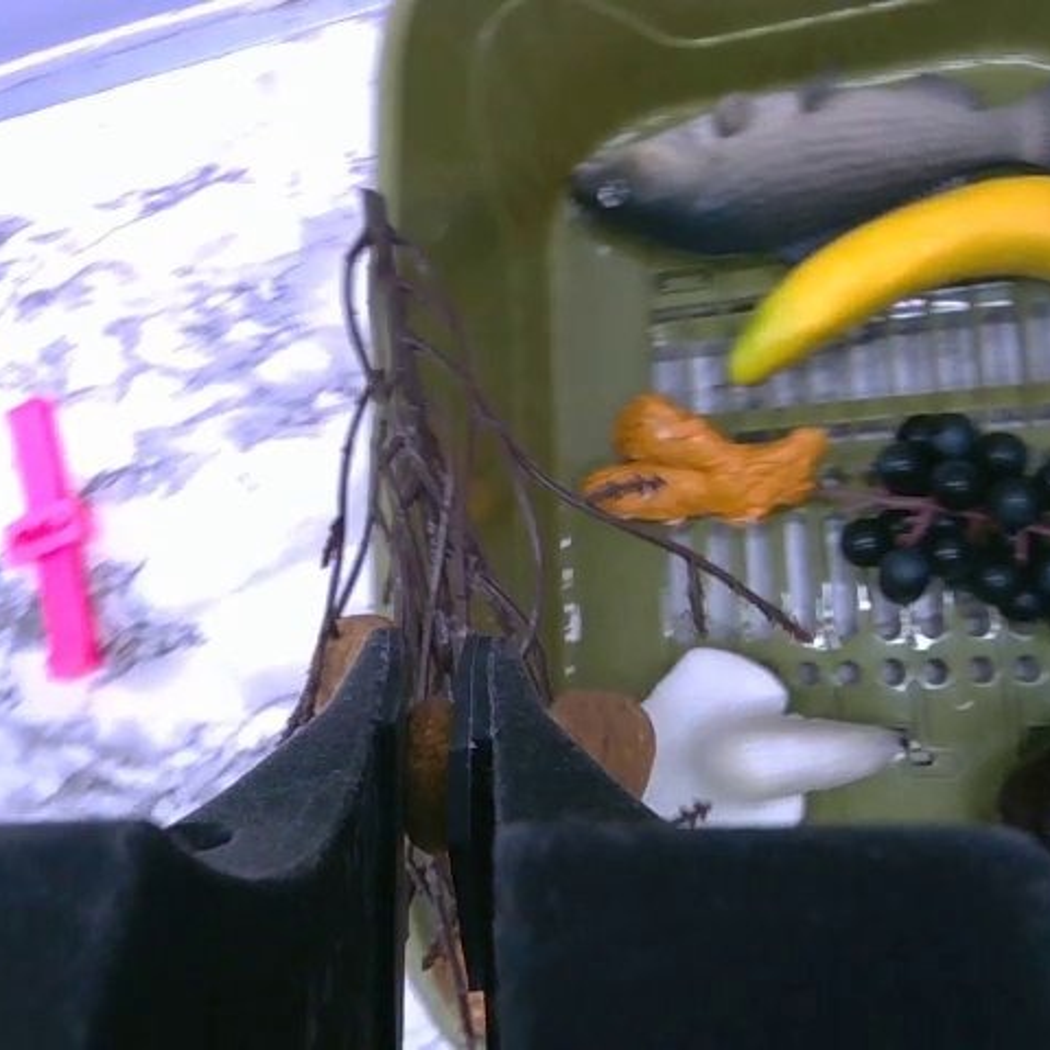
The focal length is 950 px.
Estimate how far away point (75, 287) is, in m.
0.540
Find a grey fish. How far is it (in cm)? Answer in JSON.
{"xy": [795, 162], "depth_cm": 36.4}
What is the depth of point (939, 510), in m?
0.343
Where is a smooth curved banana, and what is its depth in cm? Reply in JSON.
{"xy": [1046, 228], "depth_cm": 33.3}
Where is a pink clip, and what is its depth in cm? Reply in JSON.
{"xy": [49, 537], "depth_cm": 50.8}
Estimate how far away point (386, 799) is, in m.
0.082
